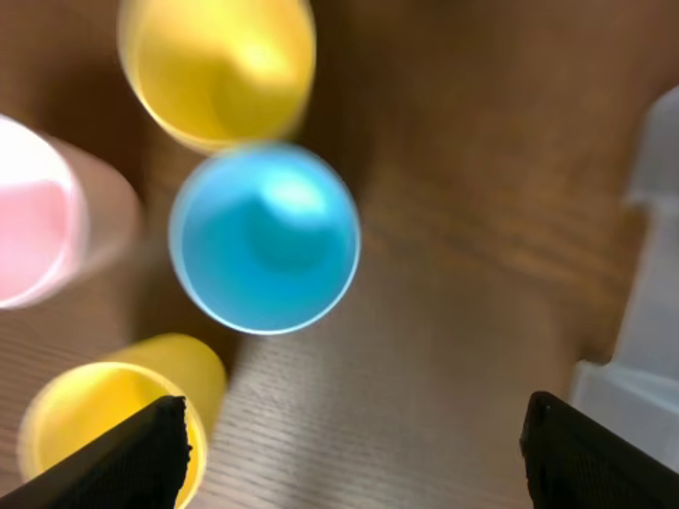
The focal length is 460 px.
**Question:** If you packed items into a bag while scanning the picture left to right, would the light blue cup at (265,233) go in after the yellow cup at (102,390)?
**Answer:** yes

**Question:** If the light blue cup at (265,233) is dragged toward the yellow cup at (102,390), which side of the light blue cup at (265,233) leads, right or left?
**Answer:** left

